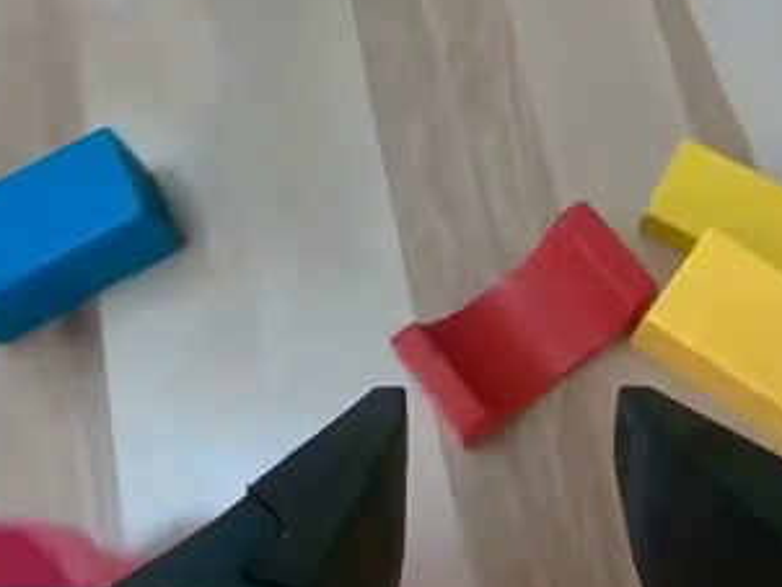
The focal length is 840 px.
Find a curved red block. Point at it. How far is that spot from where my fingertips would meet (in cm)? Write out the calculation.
Where the fingertips would meet: pixel (507, 433), depth ≈ 11.0 cm
Curved red block: pixel (529, 321), depth ≈ 21.7 cm
Forward = object depth - fingertip depth = 21.7 - 11.0 = 10.7 cm
Right of the fingertips ≈ 1.6 cm
Down from the fingertips ≈ -1.0 cm
Straight-line distance = √(forward² + right² + down²) = √(10.7² + 1.6² + (-1.0)²) = 10.9 cm
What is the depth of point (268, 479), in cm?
7.8
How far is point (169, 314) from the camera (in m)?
0.24
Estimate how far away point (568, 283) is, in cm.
21.2
